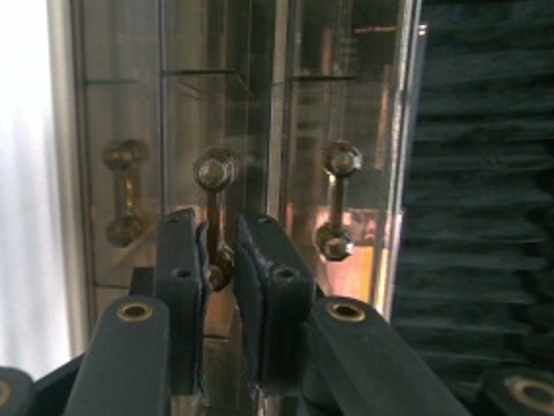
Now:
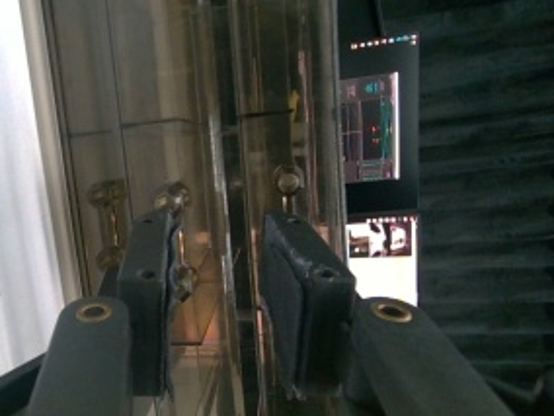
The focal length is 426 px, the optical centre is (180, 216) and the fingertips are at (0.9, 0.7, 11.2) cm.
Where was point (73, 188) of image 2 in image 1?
[84, 146]
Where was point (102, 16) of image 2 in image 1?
out of view
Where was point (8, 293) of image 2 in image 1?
[7, 272]
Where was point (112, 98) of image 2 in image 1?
[141, 44]
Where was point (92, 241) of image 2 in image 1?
[102, 208]
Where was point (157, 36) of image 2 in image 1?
out of view
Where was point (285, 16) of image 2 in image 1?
out of view
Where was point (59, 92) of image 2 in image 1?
[78, 30]
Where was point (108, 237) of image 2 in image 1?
[122, 205]
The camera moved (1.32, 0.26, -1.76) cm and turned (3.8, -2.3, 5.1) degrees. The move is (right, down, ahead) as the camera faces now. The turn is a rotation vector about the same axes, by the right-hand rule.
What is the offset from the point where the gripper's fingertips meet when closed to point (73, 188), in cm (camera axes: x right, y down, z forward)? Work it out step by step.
In image 1: (84, 146)
Lens distortion: small
Without the rotation = (84, 146) rotated by (-3.8, 2.3, -5.1) degrees = (98, 183)
Parallax in x = 98 − 73 = 25 px
Pixels from centre = 98 − 180 = -82 px
Depth = (focal length × move right − pixels from centre × move ahead) ÷ parallax = (426 × 1.32 − (-82) × (-1.76)) ÷ 25 = (562.32 − 144.32) ÷ 25 = 418 ÷ 25 = 16.7 cm
Right of the camera = (x − centre x) × depth ÷ focal length = (73 − 180) × 16.7 ÷ 426 = -4.2 cm
Down from the camera = (y − centre y) × depth ÷ focal length = (188 − 216) × 16.7 ÷ 426 = -1.1 cm
Offset = (right, down, depth) − fingertips = (-4.2, -1.1, 16.7) − (0.9, 0.7, 11.2) = (-5.1, -1.8, 5.5) cm
If I closed now, would that point be between the fingertips? no
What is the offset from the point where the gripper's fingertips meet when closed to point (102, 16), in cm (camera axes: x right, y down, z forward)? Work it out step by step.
In image 1: out of view, so can't triangulate
Depth ≈ 14.3 cm
Right of the camera = (x − centre x) × depth ÷ focal length = (102 − 180) × 14.3 ÷ 426 = -2.6 cm
Down from the camera = (y − centre y) × depth ÷ focal length = (16 − 216) × 14.3 ÷ 426 = -6.7 cm
Offset = (right, down, depth) − fingertips = (-2.6, -6.7, 14.3) − (0.9, 0.7, 11.2) = (-3.5, -7.4, 3.1) cm
If I closed now, would that point be between the fingertips? no
